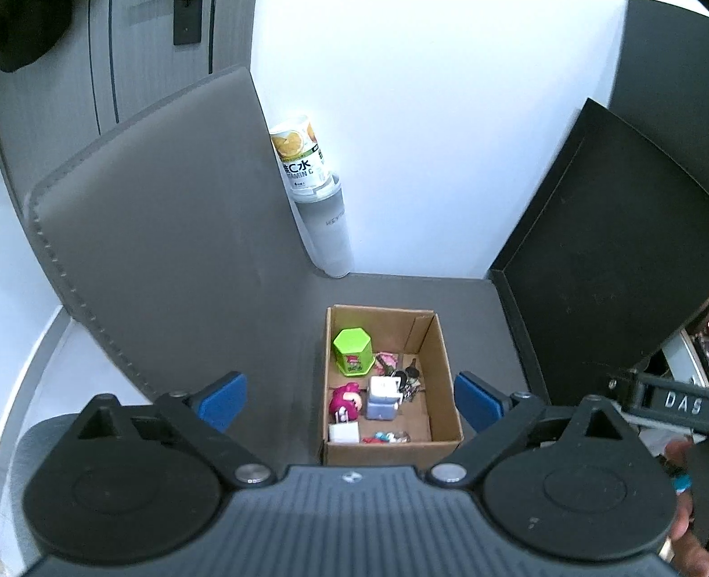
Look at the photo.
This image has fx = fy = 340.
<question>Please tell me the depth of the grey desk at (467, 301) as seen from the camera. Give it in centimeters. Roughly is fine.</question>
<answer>about 62 centimeters</answer>
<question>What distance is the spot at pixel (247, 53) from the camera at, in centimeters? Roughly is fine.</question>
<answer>about 39 centimeters</answer>
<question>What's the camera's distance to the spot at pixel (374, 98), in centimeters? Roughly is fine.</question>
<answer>about 44 centimeters</answer>
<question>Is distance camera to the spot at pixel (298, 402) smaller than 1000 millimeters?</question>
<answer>yes</answer>
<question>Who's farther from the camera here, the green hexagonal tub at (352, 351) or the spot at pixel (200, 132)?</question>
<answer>the green hexagonal tub at (352, 351)</answer>
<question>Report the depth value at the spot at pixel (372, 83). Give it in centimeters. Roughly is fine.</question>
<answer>about 43 centimeters</answer>
